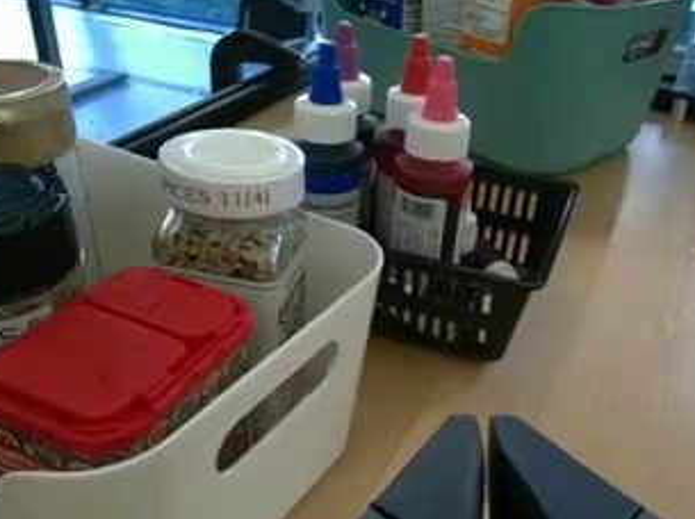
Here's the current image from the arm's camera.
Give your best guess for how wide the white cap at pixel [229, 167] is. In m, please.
0.042 metres

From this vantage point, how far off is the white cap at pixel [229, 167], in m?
0.220 metres

